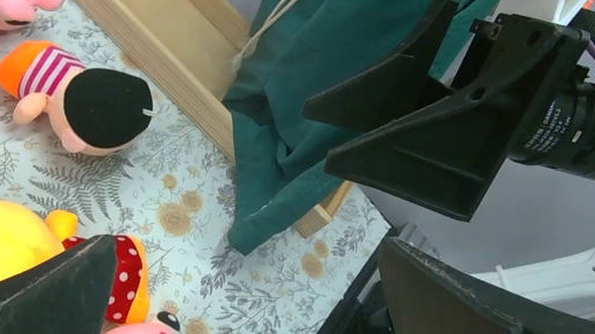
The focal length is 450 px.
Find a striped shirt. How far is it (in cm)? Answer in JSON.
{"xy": [54, 63], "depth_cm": 49.1}
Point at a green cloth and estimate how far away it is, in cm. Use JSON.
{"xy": [363, 6], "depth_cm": 47.6}
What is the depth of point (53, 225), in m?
0.436
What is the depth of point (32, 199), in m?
0.479
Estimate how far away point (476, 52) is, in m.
0.270
